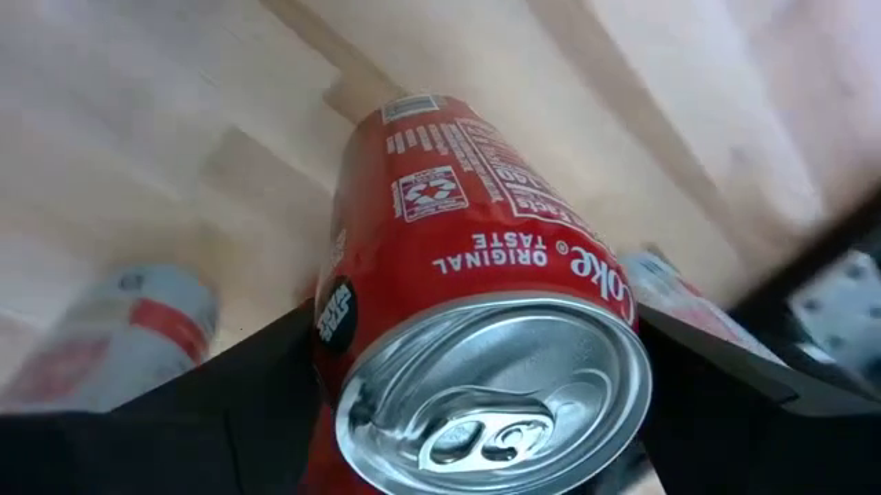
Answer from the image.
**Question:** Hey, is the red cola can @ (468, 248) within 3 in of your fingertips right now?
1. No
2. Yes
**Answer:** 2

